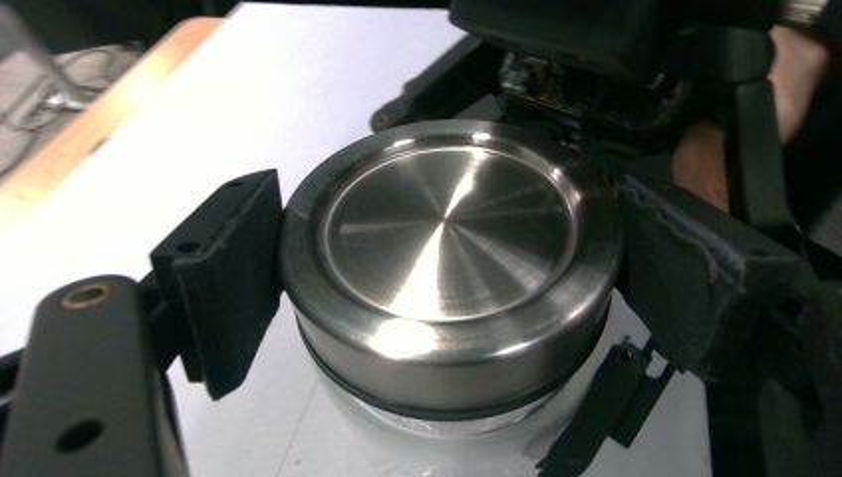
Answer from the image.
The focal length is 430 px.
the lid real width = 65 millimeters
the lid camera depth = 91 millimeters
